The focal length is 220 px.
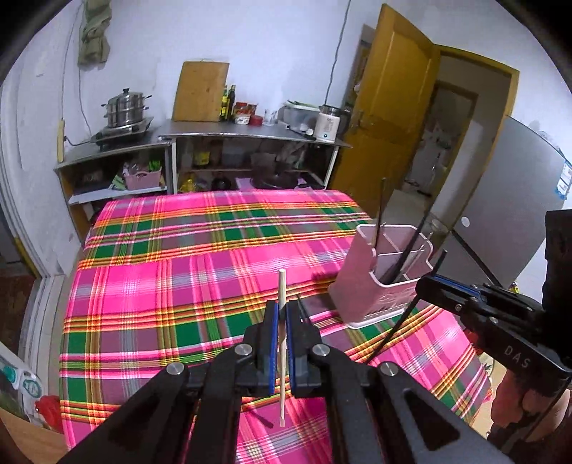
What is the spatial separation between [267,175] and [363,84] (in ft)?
3.15

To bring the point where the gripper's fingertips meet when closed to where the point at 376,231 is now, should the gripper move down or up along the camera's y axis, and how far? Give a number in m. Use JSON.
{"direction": "up", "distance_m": 0.059}

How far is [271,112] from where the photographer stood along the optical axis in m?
1.36

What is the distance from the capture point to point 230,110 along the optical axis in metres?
1.25

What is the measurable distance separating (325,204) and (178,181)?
3.747 ft

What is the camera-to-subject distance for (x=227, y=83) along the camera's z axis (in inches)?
44.99

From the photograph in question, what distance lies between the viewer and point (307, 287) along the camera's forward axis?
1.263ft

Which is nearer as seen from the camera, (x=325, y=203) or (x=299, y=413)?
(x=299, y=413)

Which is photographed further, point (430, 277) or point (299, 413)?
point (299, 413)

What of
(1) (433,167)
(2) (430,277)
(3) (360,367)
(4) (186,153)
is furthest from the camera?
(1) (433,167)

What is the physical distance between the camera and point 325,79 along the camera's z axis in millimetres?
1328

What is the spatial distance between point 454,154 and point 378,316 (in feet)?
10.03

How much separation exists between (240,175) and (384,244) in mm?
1367

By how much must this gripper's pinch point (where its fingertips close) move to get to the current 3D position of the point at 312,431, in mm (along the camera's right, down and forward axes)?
(37, 196, 76)

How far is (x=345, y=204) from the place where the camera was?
67.3 centimetres

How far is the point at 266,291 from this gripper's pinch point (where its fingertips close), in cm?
23.5

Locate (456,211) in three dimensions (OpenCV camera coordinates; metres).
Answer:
(2.307, -0.510, 2.233)

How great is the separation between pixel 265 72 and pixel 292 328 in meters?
1.68

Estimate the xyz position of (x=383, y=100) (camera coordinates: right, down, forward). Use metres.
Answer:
(0.736, -1.109, 1.227)

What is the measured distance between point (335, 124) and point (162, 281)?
1297mm

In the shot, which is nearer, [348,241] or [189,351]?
[189,351]

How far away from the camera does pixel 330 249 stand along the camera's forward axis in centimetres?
47.8

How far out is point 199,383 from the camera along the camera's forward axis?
6.2cm

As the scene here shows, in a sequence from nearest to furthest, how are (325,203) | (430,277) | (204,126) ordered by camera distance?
(430,277)
(325,203)
(204,126)

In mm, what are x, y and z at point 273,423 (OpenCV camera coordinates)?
(-13, 214, 209)

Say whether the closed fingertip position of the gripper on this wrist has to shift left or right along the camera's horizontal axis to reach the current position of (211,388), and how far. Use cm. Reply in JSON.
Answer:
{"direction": "left", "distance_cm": 2.3}

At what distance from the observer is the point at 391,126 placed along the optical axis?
142.1 centimetres
